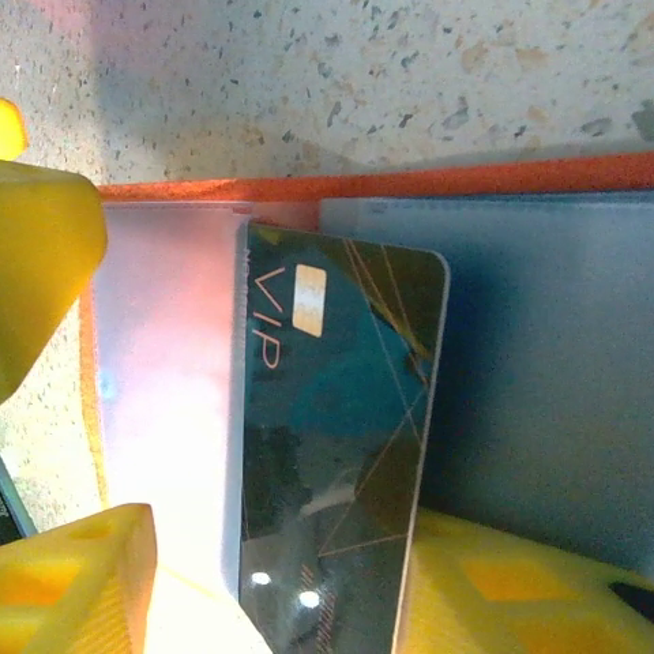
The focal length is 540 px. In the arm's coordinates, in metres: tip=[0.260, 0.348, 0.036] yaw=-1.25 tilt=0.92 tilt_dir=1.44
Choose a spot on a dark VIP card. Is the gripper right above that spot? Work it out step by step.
Dark VIP card: pixel (344, 410)
Where the gripper would land: (297, 517)
Error right in the picture: about 0.012 m
Error up in the picture: about 0.022 m
Picture right, in the arm's axes = (cos(yaw), sin(yaw)) = (cos(-1.25), sin(-1.25)) = (0.315, -0.949)
Picture up, in the arm's axes = (-sin(yaw), cos(yaw)) = (0.949, 0.315)
Move = error right * picture right + error up * picture up = 0.012 * (0.315, -0.949) + 0.022 * (0.949, 0.315) = (0.025, -0.004) m
Goal = tip + move = (0.260, 0.348) + (0.025, -0.004) = (0.285, 0.344) m
Length of the move = sqrt(0.025^2 + (-0.004)^2) = 0.025 m
Lined up (within 0.02 m)? 0.025 >= 0.02, so no
